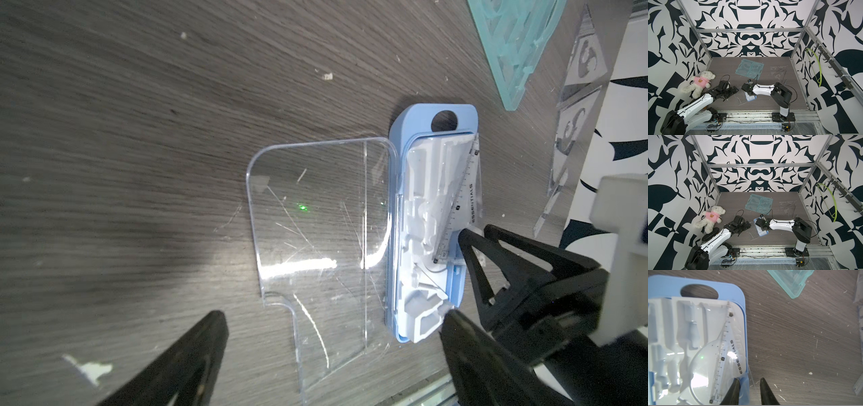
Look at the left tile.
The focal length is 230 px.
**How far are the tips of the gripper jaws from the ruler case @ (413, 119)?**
13.5 cm

